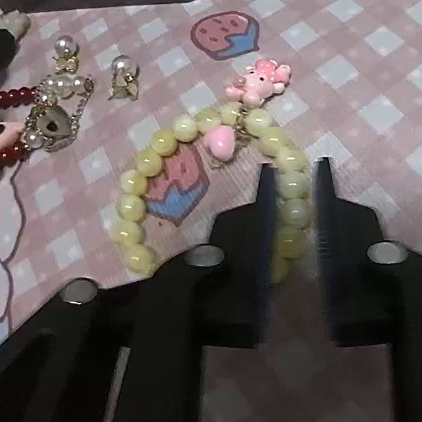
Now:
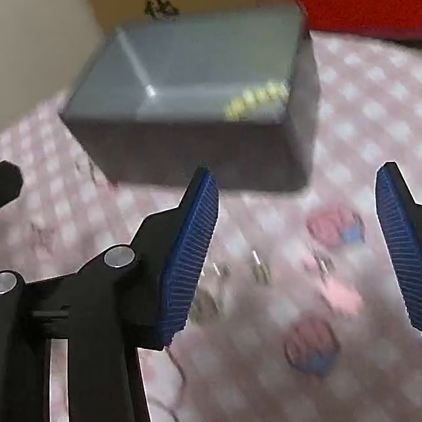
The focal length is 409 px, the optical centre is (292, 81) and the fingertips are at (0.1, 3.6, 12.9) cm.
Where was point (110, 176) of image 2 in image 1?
[3, 4]
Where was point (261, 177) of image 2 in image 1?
out of view
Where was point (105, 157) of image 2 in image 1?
out of view
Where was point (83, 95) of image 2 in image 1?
out of view
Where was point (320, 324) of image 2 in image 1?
[187, 151]
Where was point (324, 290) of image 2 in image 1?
[196, 105]
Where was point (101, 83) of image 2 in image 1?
out of view
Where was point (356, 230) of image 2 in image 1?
[249, 35]
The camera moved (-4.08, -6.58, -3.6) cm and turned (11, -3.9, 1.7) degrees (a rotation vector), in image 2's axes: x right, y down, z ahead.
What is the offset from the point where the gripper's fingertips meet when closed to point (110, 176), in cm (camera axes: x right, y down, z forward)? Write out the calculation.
In image 1: (3, 4)
Lens distortion: too large to triangulate
Depth: about 25.1 cm
Right of the camera: about -12.2 cm
Down from the camera: about 6.5 cm
Offset = (right, down, depth) - fingertips = (-12.2, 6.5, 25.1) - (0.1, 3.6, 12.9) = (-12.3, 2.9, 12.2) cm
Between the fingers? no
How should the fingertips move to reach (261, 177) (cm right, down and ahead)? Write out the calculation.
In image 1: out of view, so can't triangulate
Depth: about 22.1 cm
Right of the camera = (x - centre x) * depth / focal length = (261 - 292) * 22.1 / 409 = -1.7 cm
Down from the camera = (y - centre y) * depth / focal length = (177 - 81) * 22.1 / 409 = 5.2 cm
Offset = (right, down, depth) - fingertips = (-1.7, 5.2, 22.1) - (0.1, 3.6, 12.9) = (-1.8, 1.6, 9.2) cm
Between the fingers? no
